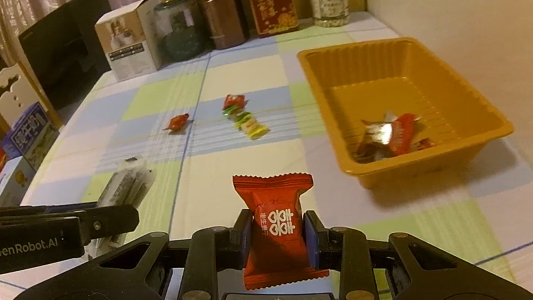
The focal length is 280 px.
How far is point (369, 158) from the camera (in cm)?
30.1
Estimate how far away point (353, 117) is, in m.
0.385
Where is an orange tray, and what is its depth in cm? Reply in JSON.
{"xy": [360, 81], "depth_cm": 44.5}
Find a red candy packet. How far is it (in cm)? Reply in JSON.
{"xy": [277, 259], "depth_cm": 12.5}
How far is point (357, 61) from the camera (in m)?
0.429
